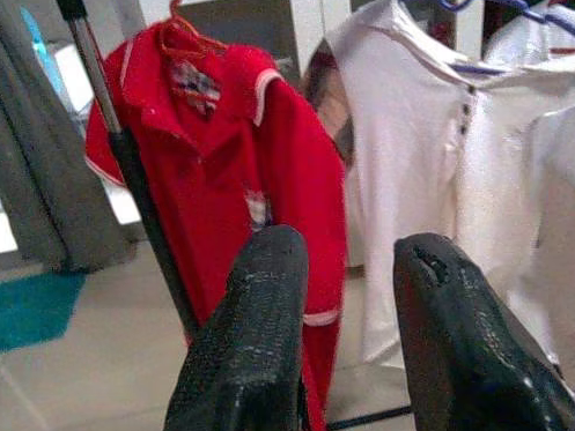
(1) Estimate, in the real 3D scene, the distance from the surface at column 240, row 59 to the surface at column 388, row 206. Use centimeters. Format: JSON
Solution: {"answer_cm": 31.8}
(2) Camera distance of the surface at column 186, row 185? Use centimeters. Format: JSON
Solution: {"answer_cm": 55.5}
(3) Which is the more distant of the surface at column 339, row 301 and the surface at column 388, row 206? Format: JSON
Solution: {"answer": "surface at column 388, row 206"}
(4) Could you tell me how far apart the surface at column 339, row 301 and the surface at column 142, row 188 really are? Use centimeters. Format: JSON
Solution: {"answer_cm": 25.7}
